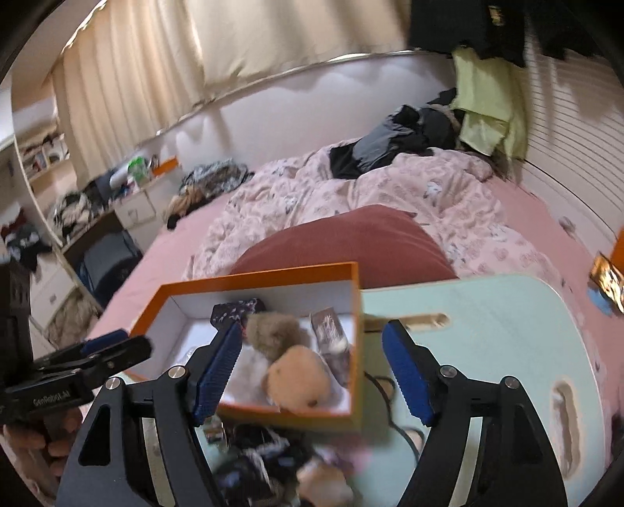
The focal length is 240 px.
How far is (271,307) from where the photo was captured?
0.246 m

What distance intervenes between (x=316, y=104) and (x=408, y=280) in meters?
1.234

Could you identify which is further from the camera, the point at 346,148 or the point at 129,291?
the point at 346,148

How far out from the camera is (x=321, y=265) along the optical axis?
20.8 cm

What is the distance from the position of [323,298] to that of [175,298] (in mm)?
193

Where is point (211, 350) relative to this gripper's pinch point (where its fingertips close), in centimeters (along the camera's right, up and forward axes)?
(-4.0, 0.2, -4.5)

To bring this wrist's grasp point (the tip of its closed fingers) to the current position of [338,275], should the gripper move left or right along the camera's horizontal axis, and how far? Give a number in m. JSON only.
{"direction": "right", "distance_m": 0.023}

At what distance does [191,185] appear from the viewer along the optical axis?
1.291 metres

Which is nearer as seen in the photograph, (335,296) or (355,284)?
(355,284)

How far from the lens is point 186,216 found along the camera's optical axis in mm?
1260

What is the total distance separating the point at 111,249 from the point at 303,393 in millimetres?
1904

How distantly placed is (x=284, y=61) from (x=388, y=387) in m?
1.396

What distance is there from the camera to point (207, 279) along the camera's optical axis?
245mm

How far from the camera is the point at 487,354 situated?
0.155 meters

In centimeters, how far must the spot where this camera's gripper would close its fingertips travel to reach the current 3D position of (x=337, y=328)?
3.9

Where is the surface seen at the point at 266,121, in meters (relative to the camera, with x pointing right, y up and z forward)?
(-0.253, 0.810, 1.204)

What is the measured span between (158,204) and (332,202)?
116.1 centimetres

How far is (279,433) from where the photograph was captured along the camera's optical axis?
145 mm

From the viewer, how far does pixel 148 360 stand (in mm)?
215

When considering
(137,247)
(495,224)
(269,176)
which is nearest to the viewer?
(495,224)

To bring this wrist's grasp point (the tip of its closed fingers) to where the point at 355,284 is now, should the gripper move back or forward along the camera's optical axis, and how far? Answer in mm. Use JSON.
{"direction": "forward", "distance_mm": 56}

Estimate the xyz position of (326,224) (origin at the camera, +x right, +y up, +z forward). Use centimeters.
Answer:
(2.4, 5.6, 36.0)

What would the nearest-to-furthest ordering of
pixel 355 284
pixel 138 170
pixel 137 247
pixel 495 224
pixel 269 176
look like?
pixel 355 284
pixel 495 224
pixel 269 176
pixel 138 170
pixel 137 247

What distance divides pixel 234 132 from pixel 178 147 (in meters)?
0.445

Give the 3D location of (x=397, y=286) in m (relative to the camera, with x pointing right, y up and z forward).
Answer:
(0.096, -0.028, 0.254)

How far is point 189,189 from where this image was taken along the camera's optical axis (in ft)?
4.193

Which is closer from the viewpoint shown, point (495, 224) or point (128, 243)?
point (495, 224)
